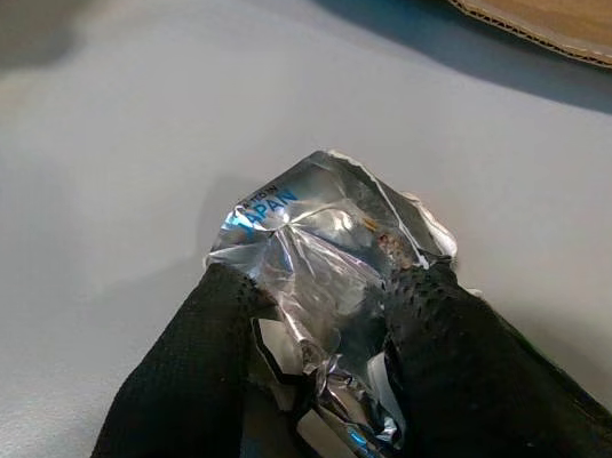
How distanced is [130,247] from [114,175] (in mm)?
22

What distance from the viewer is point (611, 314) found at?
113mm

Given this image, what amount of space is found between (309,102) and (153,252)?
63mm

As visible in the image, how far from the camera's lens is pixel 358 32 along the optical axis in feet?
0.500

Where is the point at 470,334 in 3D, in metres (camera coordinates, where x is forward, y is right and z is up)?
(0.069, 0.024, -0.016)

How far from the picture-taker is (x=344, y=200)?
0.348 ft

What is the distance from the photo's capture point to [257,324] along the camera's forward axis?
0.091m

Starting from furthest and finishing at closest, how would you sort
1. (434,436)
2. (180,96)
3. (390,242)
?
(180,96)
(390,242)
(434,436)

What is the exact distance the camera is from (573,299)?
0.374 ft

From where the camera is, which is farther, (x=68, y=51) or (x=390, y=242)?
(x=68, y=51)

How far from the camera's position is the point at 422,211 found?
0.109 metres

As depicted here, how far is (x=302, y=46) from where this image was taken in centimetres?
14.8

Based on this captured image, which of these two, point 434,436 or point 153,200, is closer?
point 434,436

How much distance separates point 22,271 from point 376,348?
8.2cm

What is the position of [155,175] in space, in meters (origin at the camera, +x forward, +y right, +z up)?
(0.120, -0.040, 0.014)

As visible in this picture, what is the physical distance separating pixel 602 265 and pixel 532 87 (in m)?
0.061

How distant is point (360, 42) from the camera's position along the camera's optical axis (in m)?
0.150

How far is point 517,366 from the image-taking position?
63 millimetres

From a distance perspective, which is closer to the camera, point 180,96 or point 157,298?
point 157,298

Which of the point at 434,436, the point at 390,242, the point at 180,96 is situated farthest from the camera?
the point at 180,96

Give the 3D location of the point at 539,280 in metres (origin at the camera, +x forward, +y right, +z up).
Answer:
(0.115, 0.058, -0.013)

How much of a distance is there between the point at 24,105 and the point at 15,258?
49 mm

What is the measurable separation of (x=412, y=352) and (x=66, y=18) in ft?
0.477
